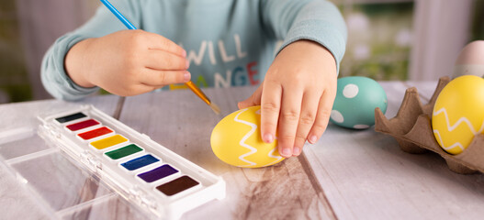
- For a two-finger grasp, how wide is the egg with white polka dot located at column 357, row 102 in cm?
- 4.2 centimetres.
- Looking at the picture, what's the actual width of the yellow easter egg located at column 243, row 140 in cm?
- 4.6 centimetres.
- What is the depth value of the yellow easter egg located at column 243, row 140 in cm?
- 39.7 centimetres.
